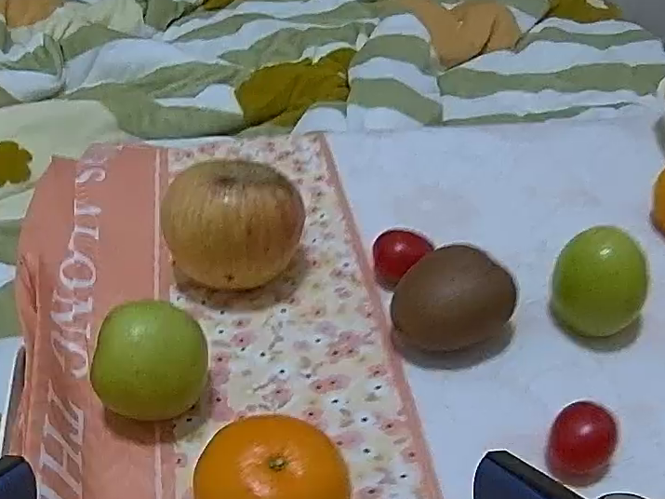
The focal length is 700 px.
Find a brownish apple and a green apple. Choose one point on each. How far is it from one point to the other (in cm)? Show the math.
Brownish apple: pixel (232, 225), depth ≈ 32.5 cm
Green apple: pixel (149, 360), depth ≈ 28.1 cm
Gap in the image plane ≈ 6.8 cm
Depth gap = 32.5 − 28.1 = 4.4 cm
Distance = √(gap in the image plane² + depth gap²) = √(6.8² + 4.4²) = 8.1 cm
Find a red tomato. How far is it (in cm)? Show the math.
Position in the image: (403, 256)
Opposite edges: (375, 273), (414, 232)
Apparent size = √((414 − 375)² + (273 − 232)²) = 57 px
Real size ≈ 3.0 cm
Depth = focal length × real size ÷ apparent size = 700 × 3.0 ÷ 57 = 36.8 cm
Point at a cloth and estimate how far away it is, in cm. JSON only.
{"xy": [491, 177], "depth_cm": 43.6}
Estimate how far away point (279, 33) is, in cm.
101.0
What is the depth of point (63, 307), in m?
0.354
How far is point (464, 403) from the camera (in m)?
0.308
